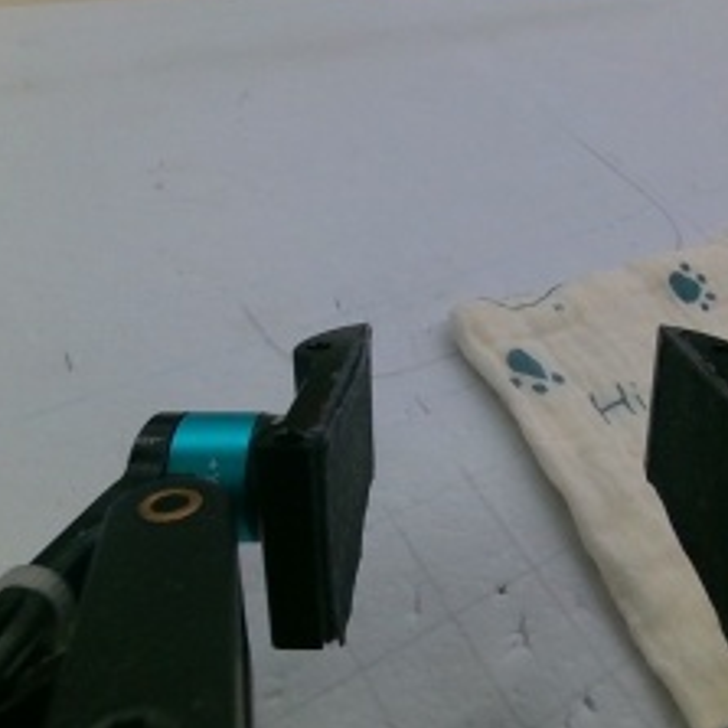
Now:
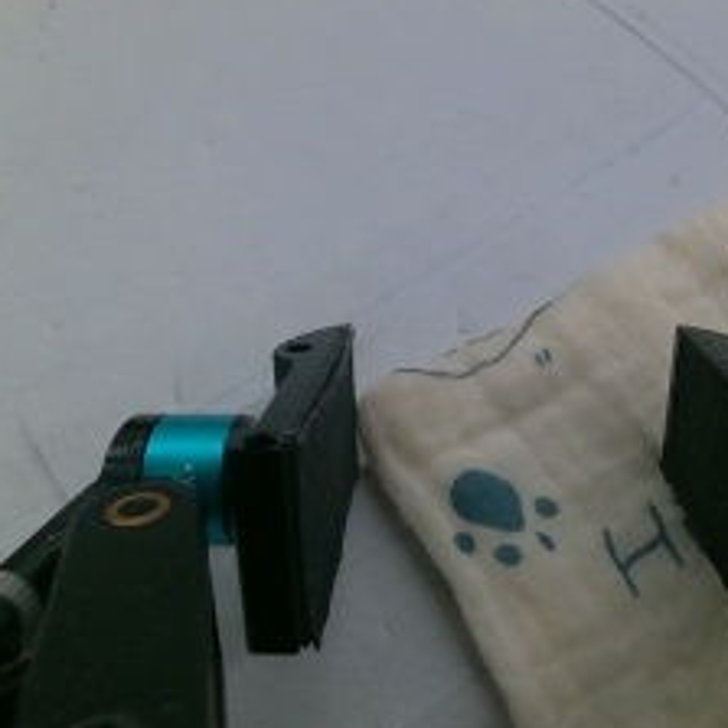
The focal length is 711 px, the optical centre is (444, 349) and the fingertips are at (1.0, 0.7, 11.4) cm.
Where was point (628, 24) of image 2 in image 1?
[609, 163]
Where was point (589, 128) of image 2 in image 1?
[583, 211]
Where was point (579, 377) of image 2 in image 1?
[578, 319]
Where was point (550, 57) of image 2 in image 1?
[559, 172]
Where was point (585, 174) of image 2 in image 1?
[581, 232]
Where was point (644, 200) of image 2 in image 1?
[616, 249]
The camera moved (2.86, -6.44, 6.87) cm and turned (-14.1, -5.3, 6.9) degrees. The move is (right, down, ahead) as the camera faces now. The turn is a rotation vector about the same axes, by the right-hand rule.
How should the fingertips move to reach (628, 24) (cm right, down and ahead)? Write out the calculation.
Same point in image 1: (609, 163)
Lens distortion: small
Corrected for the turn = (609, 163) rotated by (14.1, 5.3, -6.9) degrees = (664, -76)
Shift in y = -76 - 24 = -100 px
Pixels from centre = -76 - 349 = -425 px
Depth = (focal length * move down - pixels from centre * move ahead) / shift = (711 * (-6.44) - (-425) * 6.87) / (-100) = (-4578.84 - (-2919.75)) / (-100) = -1659.09 / (-100) = 16.6 cm
Right of the camera = (x - centre x) * depth / focal length = (628 - 444) * 16.6 / 711 = 4.3 cm
Down from the camera = (y - centre y) * depth / focal length = (24 - 349) * 16.6 / 711 = -7.6 cm
Offset = (right, down, depth) - fingertips = (4.3, -7.6, 16.6) - (1.0, 0.7, 11.4) = (3.3, -8.3, 5.2) cm
Between the fingers? no
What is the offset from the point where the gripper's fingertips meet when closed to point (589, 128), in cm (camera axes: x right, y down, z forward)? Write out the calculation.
Same point in image 1: (583, 211)
Lens distortion: small
Corrected for the turn = (583, 211) rotated by (14.1, 5.3, -6.9) degrees = (637, -12)
Shift in y = -12 - 128 = -140 px
Pixels from centre = -12 - 349 = -361 px
Depth = (focal length * move down - pixels from centre * move ahead) / shift = (711 * (-6.44) - (-361) * 6.87) / (-140) = (-4578.84 - (-2480.07)) / (-140) = -2098.77 / (-140) = 15.0 cm
Right of the camera = (x - centre x) * depth / focal length = (589 - 444) * 15.0 / 711 = 3.1 cm
Down from the camera = (y - centre y) * depth / focal length = (128 - 349) * 15.0 / 711 = -4.7 cm
Offset = (right, down, depth) - fingertips = (3.1, -4.7, 15.0) - (1.0, 0.7, 11.4) = (2.1, -5.4, 3.6) cm
Between the fingers? no
